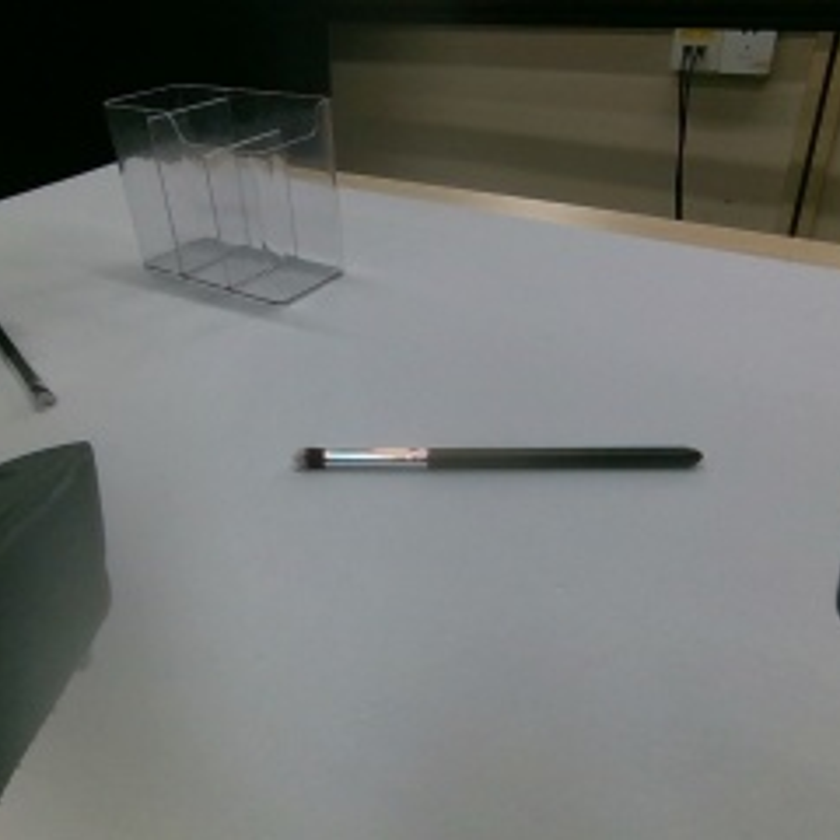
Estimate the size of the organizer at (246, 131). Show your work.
Physical size ≈ 12.4 cm
Opposite edges: (215, 88), (235, 290)
Apparent size = √((235 − 215)² + (290 − 88)²) = 203 px
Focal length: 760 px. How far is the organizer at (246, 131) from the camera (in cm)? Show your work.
Distance from the camera = focal length × physical size / apparent size = 760 × 12.4 / 203 = 46.4 cm
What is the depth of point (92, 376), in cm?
37.1
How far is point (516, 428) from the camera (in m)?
0.312
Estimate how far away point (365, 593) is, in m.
0.241
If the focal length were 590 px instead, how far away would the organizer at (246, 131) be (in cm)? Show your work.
Distance from the camera = focal length × physical size / apparent size = 590 × 12.4 / 203 = 36.0 cm
